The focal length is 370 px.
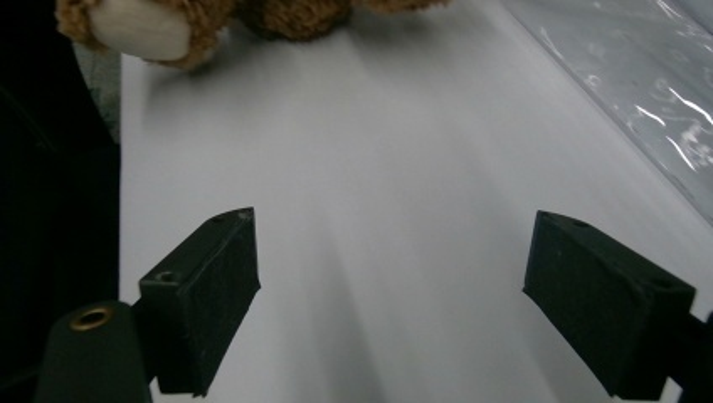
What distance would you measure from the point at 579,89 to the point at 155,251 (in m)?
0.247

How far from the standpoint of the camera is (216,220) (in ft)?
0.292

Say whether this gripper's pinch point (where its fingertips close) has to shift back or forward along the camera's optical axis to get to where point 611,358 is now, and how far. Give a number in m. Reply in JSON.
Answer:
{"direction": "back", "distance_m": 0.041}

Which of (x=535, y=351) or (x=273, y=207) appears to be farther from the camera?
(x=273, y=207)

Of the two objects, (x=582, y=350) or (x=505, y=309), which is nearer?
(x=582, y=350)

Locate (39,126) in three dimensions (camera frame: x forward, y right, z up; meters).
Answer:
(0.413, -0.360, 0.087)

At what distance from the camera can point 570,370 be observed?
5.39 inches

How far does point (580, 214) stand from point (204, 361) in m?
0.170

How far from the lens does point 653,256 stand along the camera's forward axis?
0.157 m

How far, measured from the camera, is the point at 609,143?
19.0 centimetres

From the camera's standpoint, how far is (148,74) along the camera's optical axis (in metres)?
0.250

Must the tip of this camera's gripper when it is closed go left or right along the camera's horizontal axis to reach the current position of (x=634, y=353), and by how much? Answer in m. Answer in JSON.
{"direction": "right", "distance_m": 0.043}

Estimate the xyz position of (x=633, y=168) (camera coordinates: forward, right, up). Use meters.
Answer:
(0.180, 0.138, 0.017)

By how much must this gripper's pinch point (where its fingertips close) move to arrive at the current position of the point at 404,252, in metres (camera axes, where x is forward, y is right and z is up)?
(0.055, 0.014, -0.015)

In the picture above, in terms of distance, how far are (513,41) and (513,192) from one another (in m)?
0.120

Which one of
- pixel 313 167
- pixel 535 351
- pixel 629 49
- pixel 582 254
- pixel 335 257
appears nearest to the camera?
pixel 582 254

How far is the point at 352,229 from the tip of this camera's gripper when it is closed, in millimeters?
65

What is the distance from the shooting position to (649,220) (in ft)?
0.542

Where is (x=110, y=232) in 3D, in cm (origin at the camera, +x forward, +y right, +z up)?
(27.6, -18.6, -2.3)

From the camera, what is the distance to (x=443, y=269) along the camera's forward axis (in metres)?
0.162

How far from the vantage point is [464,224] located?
173 mm

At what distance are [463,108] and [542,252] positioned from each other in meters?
0.138

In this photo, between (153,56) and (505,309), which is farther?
(153,56)

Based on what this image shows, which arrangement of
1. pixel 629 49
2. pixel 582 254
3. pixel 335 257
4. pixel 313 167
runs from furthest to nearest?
1. pixel 629 49
2. pixel 313 167
3. pixel 335 257
4. pixel 582 254

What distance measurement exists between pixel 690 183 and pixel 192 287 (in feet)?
0.718

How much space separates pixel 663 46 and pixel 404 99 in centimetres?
16.6

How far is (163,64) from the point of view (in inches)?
8.69
